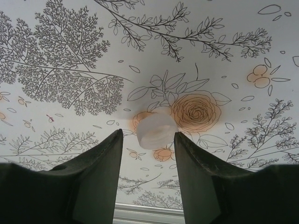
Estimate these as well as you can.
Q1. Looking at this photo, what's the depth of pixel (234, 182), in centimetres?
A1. 4.6 centimetres

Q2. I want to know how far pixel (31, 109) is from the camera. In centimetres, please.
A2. 17.0 centimetres

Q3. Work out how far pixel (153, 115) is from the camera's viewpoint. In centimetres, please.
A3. 15.2 centimetres

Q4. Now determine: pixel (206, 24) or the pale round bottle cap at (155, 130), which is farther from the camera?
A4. the pale round bottle cap at (155, 130)

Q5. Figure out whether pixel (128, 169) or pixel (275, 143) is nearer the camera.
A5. pixel (275, 143)

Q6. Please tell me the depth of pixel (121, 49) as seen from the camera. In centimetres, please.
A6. 12.6 centimetres

